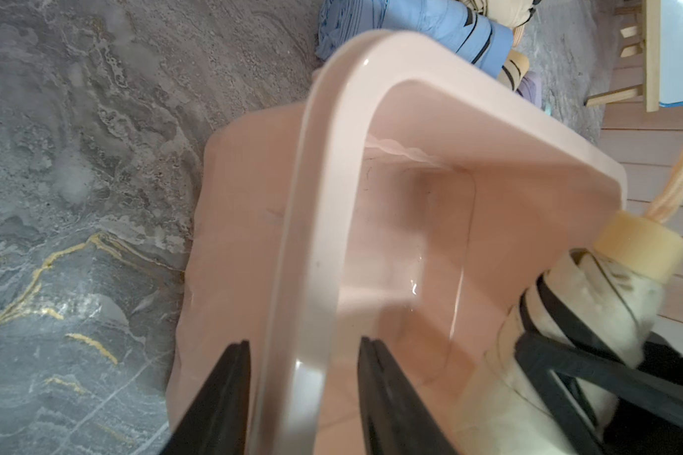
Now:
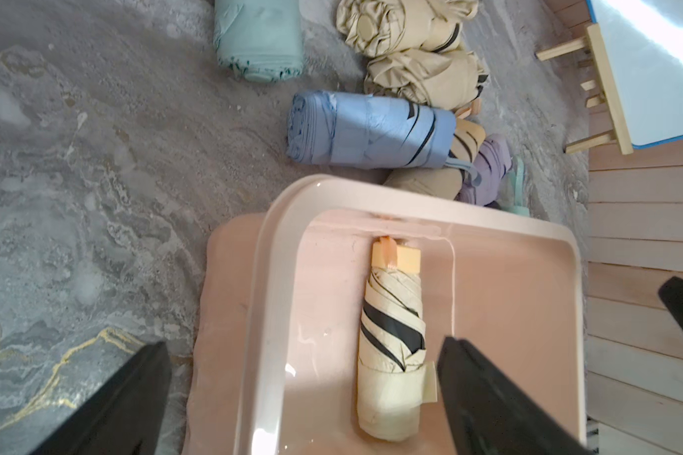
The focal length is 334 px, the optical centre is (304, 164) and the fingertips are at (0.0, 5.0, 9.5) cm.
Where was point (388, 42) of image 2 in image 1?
out of view
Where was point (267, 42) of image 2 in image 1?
out of view
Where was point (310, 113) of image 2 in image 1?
[355, 0]
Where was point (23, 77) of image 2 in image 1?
out of view
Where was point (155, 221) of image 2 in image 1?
[158, 112]
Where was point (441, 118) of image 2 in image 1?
[498, 32]
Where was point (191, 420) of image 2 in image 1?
[180, 345]
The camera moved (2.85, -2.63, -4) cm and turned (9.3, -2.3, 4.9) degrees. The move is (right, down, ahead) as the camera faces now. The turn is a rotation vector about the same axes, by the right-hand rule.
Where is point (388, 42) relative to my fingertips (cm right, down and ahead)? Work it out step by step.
Same point in image 1: out of view, so can't triangulate
Depth ≈ 29.9 cm
Right of the camera ≈ 7.5 cm
Down from the camera ≈ -10.3 cm
From the fingertips = (right, down, depth) - fingertips = (7.5, -10.3, 29.9) - (0.0, 5.0, 9.5) = (7.5, -15.3, 20.4) cm
Between the fingers? no
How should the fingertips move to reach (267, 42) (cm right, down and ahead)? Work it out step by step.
Same point in image 1: out of view, so can't triangulate
Depth ≈ 24.5 cm
Right of the camera ≈ -2.7 cm
Down from the camera ≈ -8.4 cm
From the fingertips = (right, down, depth) - fingertips = (-2.7, -8.4, 24.5) - (0.0, 5.0, 9.5) = (-2.7, -13.4, 15.0) cm
Between the fingers? no
